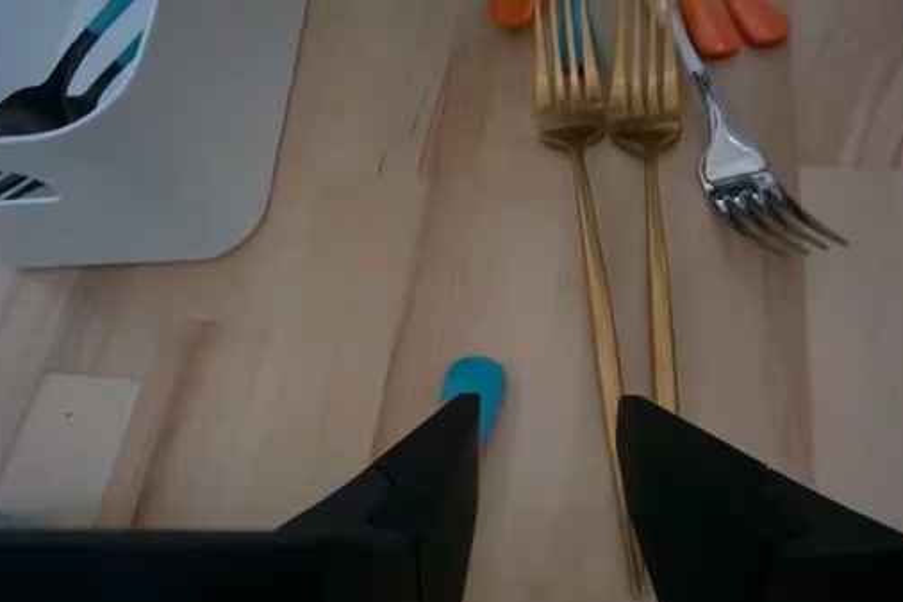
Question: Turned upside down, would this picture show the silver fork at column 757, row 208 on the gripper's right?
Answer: no

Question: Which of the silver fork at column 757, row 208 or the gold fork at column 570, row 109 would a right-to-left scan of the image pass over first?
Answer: the silver fork

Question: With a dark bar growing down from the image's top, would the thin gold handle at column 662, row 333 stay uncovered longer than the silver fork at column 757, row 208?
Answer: yes

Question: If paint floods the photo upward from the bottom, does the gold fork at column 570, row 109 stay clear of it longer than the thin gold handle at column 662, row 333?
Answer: yes

